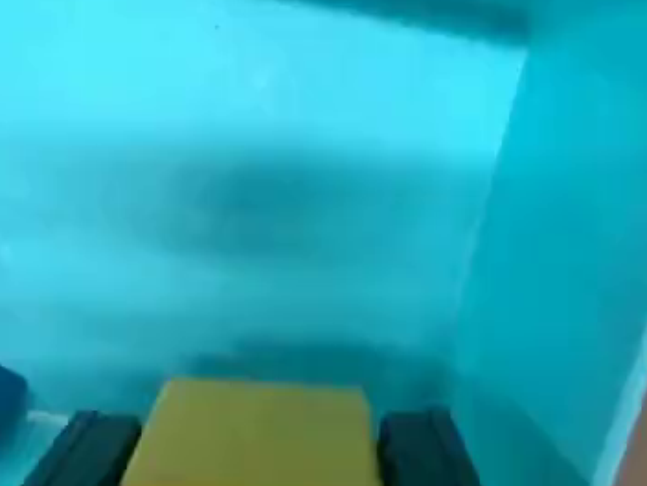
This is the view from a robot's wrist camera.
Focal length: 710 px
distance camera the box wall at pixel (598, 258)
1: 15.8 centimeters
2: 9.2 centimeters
1
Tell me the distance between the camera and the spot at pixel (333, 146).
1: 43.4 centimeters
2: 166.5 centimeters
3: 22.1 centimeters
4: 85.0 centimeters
3
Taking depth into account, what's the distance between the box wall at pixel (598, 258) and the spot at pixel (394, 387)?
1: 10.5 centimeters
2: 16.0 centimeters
1
